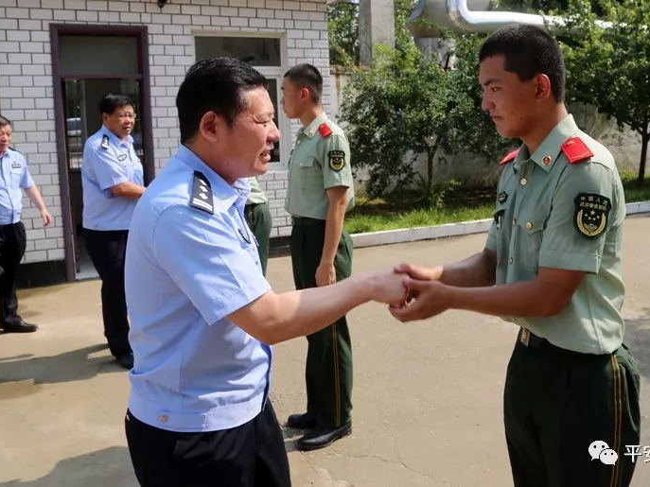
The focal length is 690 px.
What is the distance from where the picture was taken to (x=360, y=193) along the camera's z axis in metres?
11.6

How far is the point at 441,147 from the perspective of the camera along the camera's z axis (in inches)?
450

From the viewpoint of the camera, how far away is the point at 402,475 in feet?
10.8

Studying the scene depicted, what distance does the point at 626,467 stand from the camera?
6.24 feet

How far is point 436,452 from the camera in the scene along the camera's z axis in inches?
137

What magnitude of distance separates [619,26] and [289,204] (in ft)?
34.8

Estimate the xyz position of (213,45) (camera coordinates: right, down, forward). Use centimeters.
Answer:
(-133, -235, 821)

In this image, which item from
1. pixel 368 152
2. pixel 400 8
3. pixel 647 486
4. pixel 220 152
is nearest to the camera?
pixel 220 152

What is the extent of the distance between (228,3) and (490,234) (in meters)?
6.55

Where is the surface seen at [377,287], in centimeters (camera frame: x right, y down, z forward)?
(14, 12, 186)

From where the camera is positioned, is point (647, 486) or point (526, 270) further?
point (647, 486)

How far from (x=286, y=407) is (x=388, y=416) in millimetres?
635

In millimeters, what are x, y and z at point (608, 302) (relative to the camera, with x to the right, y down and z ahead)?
(795, 164, 1902)

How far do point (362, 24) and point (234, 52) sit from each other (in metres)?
6.18

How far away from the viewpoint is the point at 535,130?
6.47 feet

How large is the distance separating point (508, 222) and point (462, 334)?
3.37 meters

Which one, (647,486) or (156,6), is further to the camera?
(156,6)

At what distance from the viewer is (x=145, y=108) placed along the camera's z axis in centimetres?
772

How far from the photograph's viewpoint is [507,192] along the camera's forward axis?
7.07 feet

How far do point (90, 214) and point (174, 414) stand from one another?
11.8 feet

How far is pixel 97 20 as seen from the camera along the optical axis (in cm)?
738

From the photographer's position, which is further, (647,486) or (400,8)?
(400,8)

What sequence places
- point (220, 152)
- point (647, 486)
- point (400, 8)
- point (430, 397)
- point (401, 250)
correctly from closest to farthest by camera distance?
point (220, 152) < point (647, 486) < point (430, 397) < point (401, 250) < point (400, 8)
